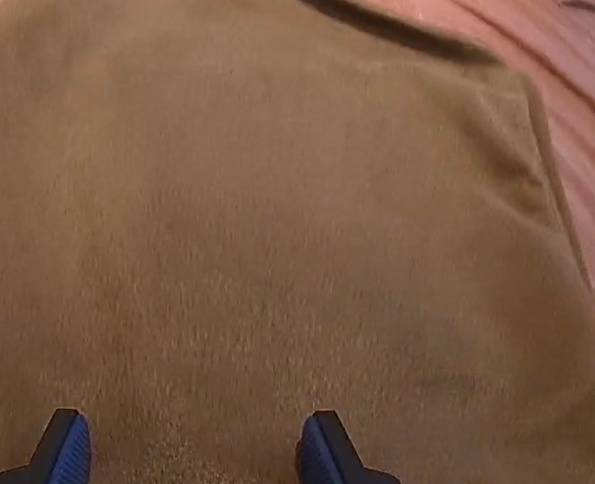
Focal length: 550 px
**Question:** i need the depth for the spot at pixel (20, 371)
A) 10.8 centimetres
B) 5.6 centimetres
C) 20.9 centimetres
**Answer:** A

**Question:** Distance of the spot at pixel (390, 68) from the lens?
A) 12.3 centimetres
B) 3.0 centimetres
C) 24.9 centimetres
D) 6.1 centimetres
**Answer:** C

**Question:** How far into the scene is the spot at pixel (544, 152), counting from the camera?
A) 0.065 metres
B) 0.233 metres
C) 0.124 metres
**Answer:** B

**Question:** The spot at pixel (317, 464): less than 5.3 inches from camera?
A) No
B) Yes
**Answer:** B

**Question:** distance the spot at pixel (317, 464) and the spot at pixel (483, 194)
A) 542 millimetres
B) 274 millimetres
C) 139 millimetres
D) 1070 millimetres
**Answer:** C

